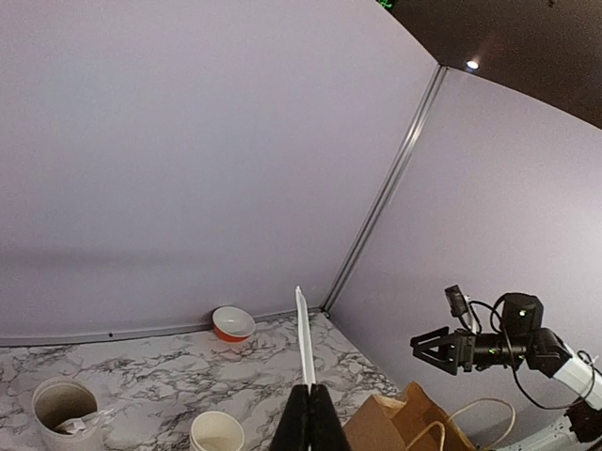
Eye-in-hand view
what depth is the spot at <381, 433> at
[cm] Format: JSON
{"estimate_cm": 36.4}

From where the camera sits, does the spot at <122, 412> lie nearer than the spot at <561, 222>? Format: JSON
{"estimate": true}

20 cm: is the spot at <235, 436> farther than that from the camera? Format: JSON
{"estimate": true}

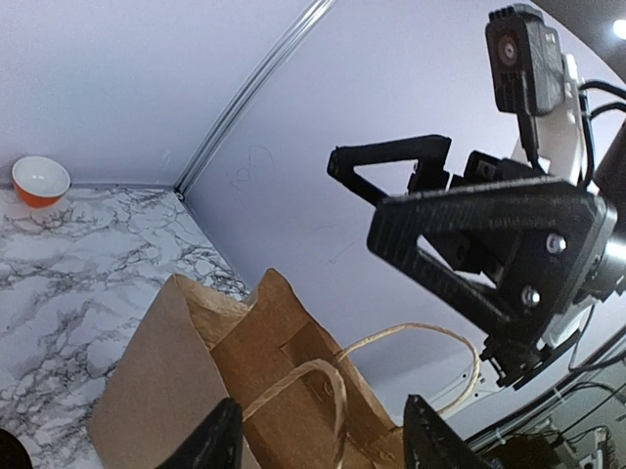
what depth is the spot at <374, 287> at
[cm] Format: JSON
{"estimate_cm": 70.3}

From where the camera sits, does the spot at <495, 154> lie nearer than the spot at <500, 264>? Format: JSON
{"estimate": false}

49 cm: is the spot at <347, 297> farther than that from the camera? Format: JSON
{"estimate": true}

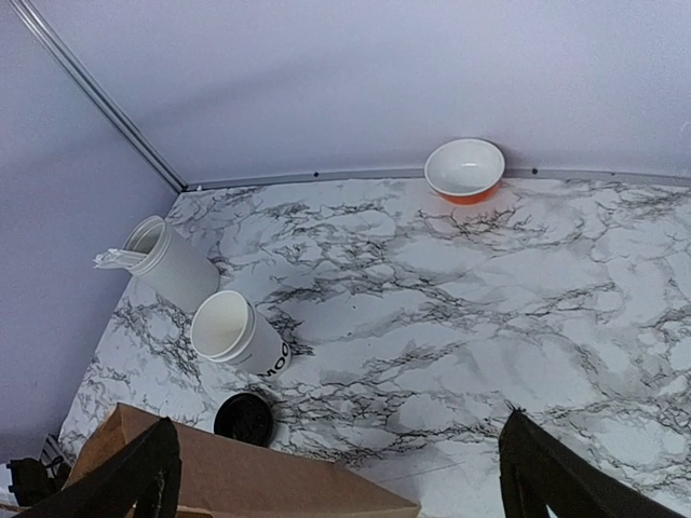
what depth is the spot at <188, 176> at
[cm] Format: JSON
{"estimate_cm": 91.0}

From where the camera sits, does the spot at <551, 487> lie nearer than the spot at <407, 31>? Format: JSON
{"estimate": true}

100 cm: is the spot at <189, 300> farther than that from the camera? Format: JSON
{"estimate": false}

